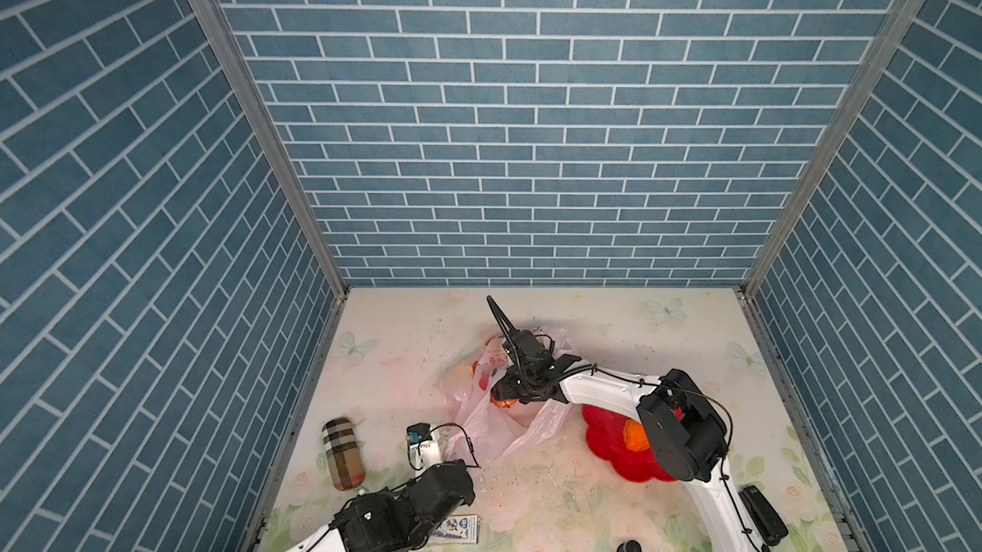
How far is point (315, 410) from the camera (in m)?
0.99
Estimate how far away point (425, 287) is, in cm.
126.0
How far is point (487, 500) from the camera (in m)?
0.86
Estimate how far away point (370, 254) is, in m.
1.18
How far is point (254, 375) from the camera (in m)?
0.88
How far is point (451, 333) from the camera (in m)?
1.14
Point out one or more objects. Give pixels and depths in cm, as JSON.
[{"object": "blue black stapler", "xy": [631, 548], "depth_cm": 75.8}]
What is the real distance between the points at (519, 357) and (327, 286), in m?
0.73
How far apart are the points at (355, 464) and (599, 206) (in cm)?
80.8
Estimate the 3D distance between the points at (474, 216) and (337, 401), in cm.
55.4
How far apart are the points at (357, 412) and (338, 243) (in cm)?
46.7
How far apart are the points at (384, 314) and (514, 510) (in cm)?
63.5
